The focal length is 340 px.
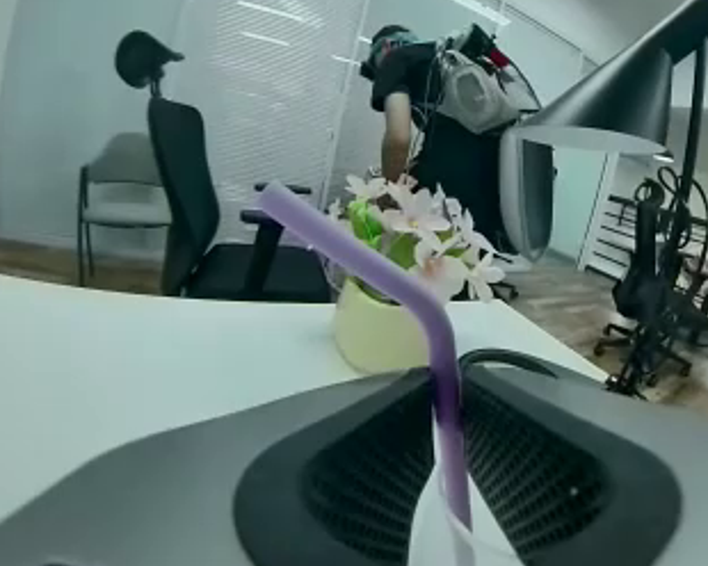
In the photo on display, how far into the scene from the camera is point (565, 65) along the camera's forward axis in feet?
7.811

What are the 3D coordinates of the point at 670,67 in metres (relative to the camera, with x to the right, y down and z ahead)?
(0.288, -0.191, 0.190)

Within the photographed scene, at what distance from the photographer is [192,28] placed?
1699 millimetres

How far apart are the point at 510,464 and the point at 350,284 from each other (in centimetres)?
30.9

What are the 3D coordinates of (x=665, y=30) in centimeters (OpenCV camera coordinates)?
(28.0, -22.4, 17.6)

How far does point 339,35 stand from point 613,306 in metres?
3.235

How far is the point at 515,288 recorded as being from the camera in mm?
2663

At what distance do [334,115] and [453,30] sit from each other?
113.3cm

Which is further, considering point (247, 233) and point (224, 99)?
point (247, 233)

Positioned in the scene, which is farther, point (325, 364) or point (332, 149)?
point (332, 149)

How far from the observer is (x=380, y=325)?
1.180 ft

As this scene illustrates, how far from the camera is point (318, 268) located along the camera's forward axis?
1454mm

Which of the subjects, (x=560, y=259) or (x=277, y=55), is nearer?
(x=277, y=55)

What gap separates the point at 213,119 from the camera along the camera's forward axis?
198.6 cm

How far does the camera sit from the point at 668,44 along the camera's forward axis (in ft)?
0.594

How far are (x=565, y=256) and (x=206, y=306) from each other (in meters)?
3.986

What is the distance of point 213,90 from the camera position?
190.5cm

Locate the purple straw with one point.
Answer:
(439, 375)
